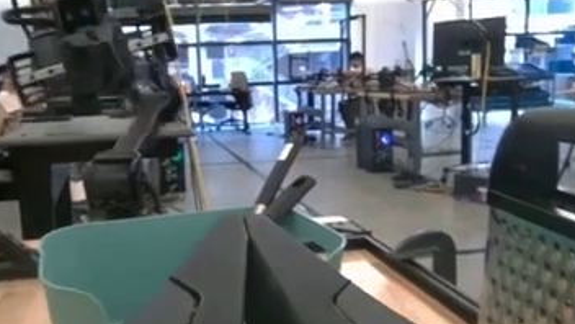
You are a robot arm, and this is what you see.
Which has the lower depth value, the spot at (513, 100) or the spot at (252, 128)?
spot at (513, 100)
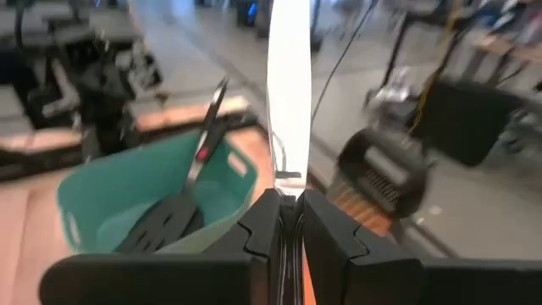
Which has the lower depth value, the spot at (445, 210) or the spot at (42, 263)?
spot at (42, 263)
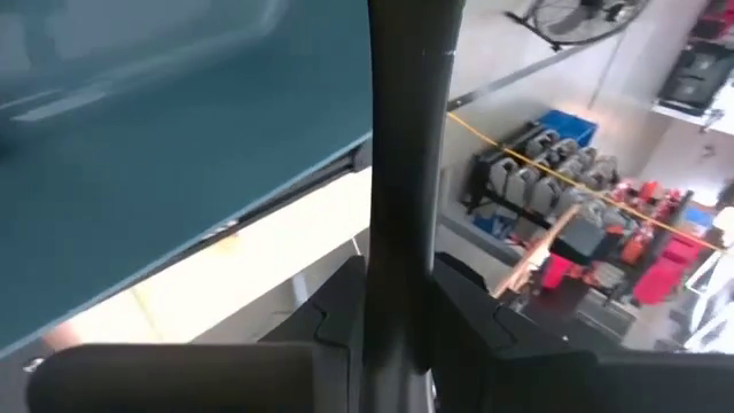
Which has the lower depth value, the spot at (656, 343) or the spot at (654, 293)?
spot at (654, 293)
